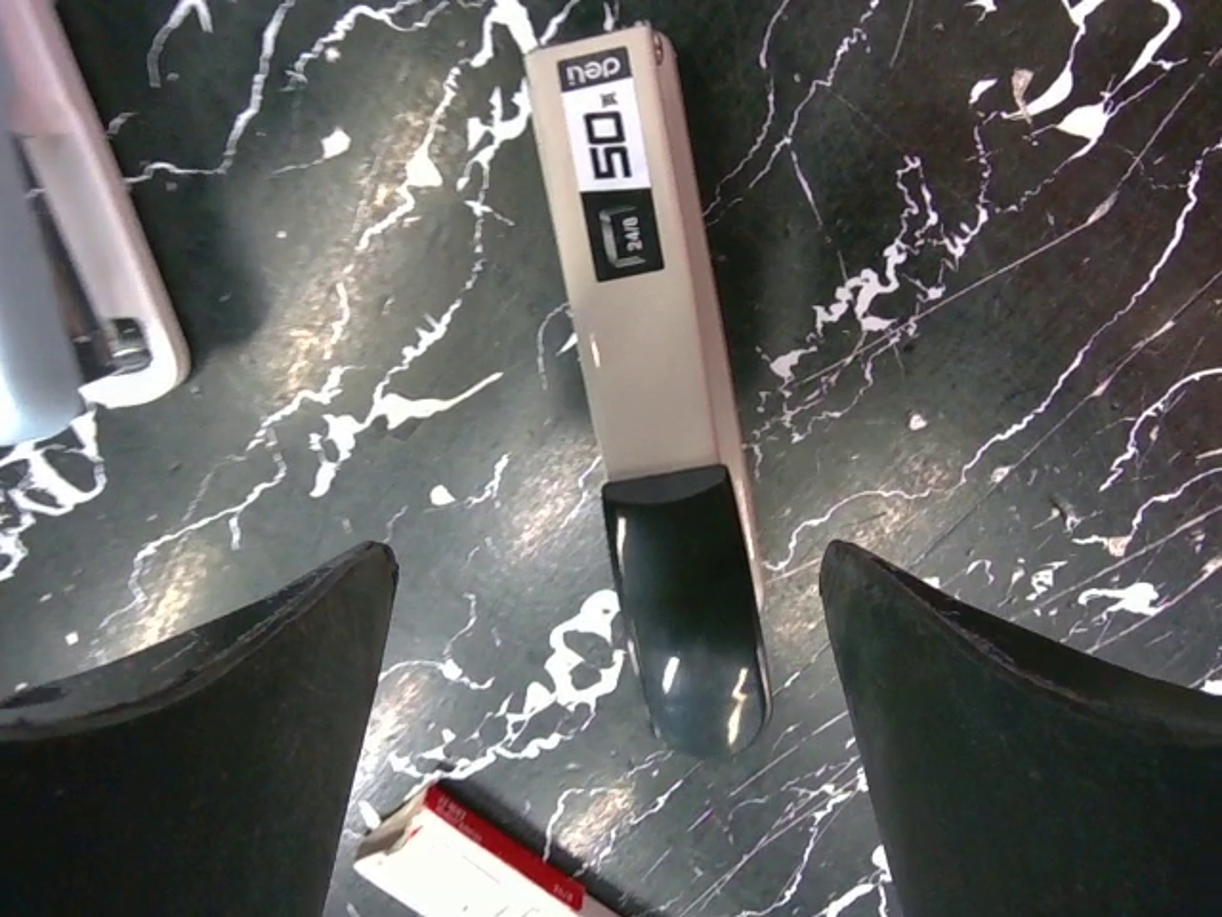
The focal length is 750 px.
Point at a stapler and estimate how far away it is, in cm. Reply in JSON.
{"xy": [604, 94], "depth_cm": 13.3}
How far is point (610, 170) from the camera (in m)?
0.135
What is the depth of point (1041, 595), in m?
0.205
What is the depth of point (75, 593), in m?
0.225
